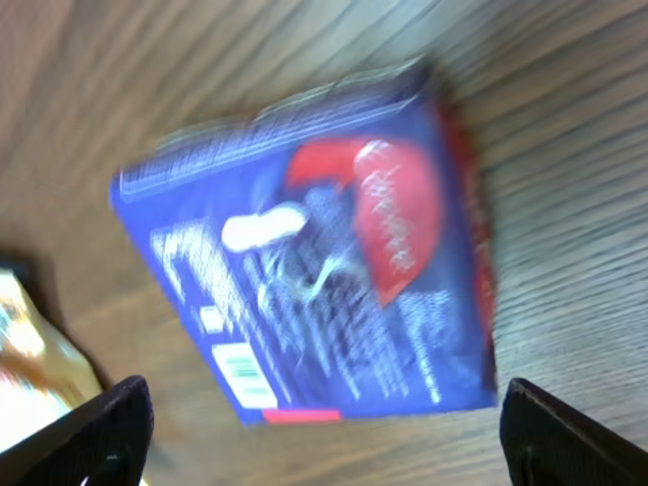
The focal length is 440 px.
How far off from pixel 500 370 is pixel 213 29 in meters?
0.201

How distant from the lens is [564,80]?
0.488 feet

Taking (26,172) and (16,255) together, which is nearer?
(26,172)

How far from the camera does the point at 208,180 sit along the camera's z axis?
14.3 cm

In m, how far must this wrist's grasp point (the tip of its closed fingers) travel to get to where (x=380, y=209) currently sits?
0.060

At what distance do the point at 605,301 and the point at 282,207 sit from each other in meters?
0.142

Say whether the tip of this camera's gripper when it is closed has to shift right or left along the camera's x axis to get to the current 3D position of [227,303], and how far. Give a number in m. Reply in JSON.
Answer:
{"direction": "left", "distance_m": 0.036}

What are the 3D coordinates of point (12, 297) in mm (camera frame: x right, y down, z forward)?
(-178, 31, 249)

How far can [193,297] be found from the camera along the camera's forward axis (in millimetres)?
168

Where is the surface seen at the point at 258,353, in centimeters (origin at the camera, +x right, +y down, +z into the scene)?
(-2.6, 4.3, 17.2)

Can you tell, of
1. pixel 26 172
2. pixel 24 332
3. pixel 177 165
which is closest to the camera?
pixel 177 165

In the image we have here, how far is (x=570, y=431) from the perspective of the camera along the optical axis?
6.9cm

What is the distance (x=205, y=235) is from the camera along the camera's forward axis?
15.3 centimetres

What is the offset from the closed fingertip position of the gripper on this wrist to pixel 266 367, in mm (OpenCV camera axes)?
(-23, 15, 80)

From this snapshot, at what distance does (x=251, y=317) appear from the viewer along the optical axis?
0.165 metres

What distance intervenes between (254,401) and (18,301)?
0.542 ft

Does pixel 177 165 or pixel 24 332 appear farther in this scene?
pixel 24 332

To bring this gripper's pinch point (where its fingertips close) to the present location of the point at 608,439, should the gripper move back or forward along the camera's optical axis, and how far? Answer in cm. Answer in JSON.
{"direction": "back", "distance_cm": 2.9}

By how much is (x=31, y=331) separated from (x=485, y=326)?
26.5 cm

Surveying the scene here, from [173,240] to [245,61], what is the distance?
78mm

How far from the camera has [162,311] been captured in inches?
10.22

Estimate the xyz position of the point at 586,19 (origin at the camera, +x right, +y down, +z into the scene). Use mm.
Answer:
(84, -72, 139)

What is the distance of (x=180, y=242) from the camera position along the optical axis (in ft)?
0.515

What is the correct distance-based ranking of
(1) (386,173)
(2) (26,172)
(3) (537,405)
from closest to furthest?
(3) (537,405), (1) (386,173), (2) (26,172)

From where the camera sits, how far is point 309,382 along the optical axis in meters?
0.172

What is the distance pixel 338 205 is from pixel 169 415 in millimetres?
249

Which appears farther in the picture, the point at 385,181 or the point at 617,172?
the point at 617,172
